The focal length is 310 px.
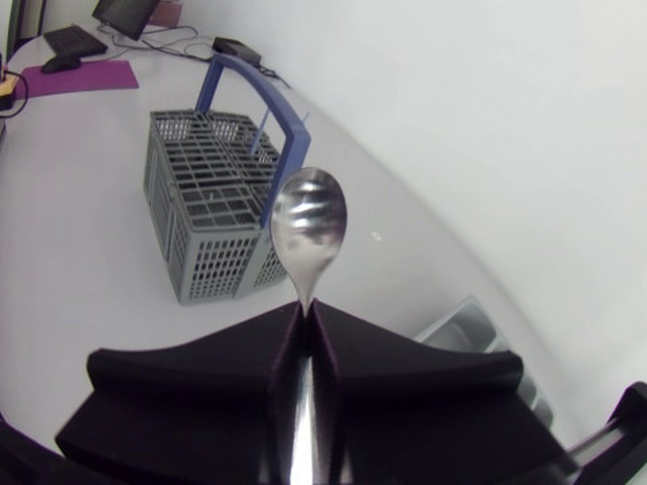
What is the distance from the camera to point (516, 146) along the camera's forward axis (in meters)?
0.572

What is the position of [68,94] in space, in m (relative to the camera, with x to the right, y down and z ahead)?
(-0.569, -0.323, 0.445)

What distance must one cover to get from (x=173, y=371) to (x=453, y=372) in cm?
4.3

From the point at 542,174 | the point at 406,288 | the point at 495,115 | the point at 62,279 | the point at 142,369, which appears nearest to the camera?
the point at 142,369

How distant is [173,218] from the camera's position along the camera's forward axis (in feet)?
0.889

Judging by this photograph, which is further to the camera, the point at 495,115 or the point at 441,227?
the point at 441,227

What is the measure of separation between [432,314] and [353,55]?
768 millimetres

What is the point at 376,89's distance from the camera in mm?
790

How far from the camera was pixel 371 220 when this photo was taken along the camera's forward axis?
0.595m

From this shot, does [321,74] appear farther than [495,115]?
Yes

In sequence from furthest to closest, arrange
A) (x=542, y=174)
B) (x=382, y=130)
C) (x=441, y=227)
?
(x=382, y=130) → (x=441, y=227) → (x=542, y=174)

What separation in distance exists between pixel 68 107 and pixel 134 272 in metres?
0.457

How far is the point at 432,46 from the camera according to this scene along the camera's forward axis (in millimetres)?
641

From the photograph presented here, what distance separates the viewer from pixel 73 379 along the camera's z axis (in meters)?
0.188

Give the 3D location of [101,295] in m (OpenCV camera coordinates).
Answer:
(-0.232, 0.060, 0.258)

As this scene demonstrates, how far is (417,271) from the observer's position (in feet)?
1.783

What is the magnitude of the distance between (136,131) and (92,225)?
0.837 ft

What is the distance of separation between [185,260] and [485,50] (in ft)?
2.487

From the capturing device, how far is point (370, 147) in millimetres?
856

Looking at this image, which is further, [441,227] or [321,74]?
[321,74]

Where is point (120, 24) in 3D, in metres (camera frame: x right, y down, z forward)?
(-0.695, -0.746, 0.680)

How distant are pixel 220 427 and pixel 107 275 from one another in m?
0.326

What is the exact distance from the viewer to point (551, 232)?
1.814ft
